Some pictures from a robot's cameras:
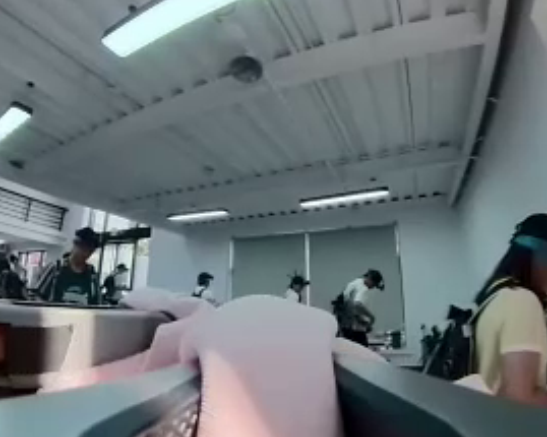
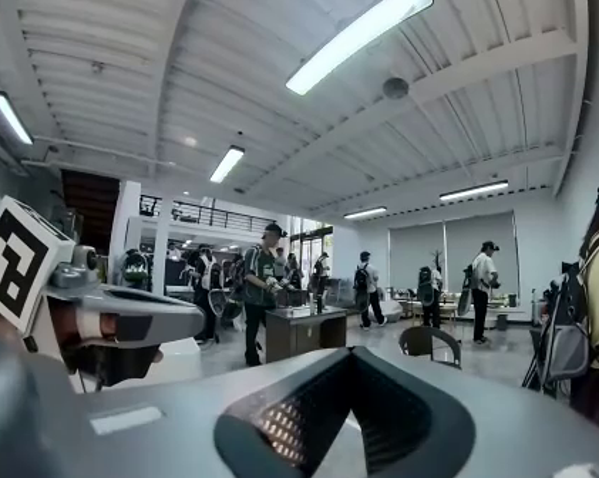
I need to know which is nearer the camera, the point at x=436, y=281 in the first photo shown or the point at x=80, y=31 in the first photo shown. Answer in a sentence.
Measured from the camera, the closer of the point at x=436, y=281 in the first photo shown and the point at x=80, y=31 in the first photo shown is the point at x=80, y=31 in the first photo shown.

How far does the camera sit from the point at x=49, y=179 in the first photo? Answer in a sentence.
The camera is separated from the point at x=49, y=179 in the first photo by 3.79 meters.

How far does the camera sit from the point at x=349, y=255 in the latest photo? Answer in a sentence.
Relative to the camera, the point at x=349, y=255 in the latest photo sits at a depth of 5.10 meters.

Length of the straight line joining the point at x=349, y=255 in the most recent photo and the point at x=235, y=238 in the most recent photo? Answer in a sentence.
Between the point at x=349, y=255 in the most recent photo and the point at x=235, y=238 in the most recent photo, the distance is 2.97 meters.

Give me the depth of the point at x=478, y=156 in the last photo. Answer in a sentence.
The depth at the point at x=478, y=156 in the last photo is 2.30 meters.

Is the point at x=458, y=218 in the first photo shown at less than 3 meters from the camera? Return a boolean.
False

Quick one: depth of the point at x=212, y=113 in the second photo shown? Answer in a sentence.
The point at x=212, y=113 in the second photo shown appears at a camera distance of 2.28 meters.

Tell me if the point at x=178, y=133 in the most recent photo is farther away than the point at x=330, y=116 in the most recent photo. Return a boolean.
True

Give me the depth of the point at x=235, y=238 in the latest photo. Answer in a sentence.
The point at x=235, y=238 in the latest photo lies at roughly 5.74 meters from the camera.

